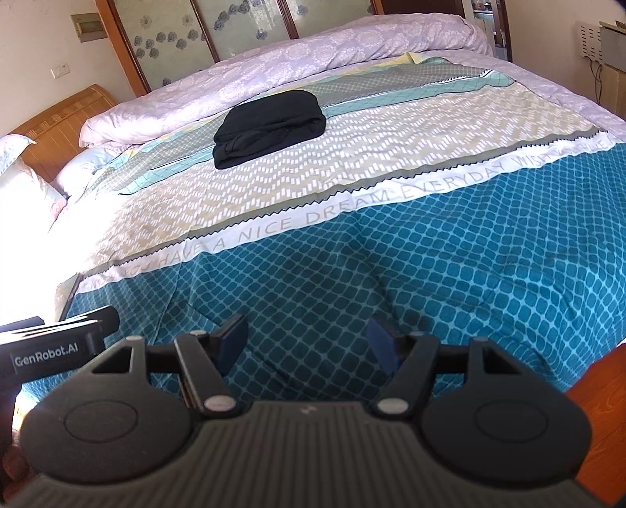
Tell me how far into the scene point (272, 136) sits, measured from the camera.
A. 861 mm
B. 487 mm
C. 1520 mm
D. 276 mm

B

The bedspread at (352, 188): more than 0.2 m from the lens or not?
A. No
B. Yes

B

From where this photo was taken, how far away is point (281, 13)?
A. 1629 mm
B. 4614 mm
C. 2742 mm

A

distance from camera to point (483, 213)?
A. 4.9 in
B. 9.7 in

B

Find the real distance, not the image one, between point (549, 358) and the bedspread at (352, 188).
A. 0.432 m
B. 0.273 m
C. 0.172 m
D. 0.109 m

B

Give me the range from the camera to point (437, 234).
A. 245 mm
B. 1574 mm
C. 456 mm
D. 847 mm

A

